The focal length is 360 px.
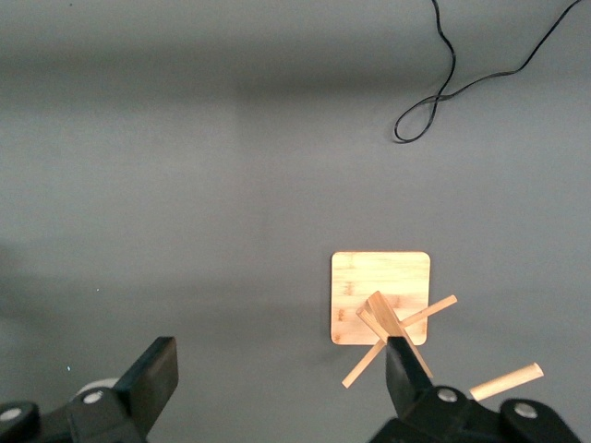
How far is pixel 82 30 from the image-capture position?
564 millimetres

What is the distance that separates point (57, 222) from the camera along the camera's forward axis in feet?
1.99

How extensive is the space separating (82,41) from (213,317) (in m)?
0.50

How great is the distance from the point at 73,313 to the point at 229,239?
31.5 centimetres

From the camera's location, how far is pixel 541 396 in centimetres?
61.1

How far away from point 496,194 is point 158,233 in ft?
1.83

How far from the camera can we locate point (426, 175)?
22.47 inches

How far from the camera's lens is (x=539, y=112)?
55.1 centimetres

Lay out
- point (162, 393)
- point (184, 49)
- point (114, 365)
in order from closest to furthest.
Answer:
point (162, 393)
point (184, 49)
point (114, 365)

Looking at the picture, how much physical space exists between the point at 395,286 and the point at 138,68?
1.784 ft

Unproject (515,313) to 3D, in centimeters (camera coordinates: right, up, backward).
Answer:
(36.5, -15.2, -59.4)

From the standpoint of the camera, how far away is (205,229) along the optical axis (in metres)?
0.60

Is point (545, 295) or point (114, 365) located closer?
point (545, 295)

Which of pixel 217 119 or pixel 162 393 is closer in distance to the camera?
pixel 162 393

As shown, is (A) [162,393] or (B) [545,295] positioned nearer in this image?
(A) [162,393]

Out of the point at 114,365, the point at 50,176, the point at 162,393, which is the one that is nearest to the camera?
the point at 162,393

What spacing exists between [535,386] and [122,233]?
2.477ft

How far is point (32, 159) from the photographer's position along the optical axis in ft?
1.95

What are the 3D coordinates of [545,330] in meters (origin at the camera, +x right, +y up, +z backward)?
(0.416, -0.182, -0.596)

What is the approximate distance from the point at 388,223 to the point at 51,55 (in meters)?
0.61

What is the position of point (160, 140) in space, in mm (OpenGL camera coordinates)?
(-225, 134, -582)

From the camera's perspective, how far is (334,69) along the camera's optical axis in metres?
0.56

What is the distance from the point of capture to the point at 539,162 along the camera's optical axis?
1.841 feet
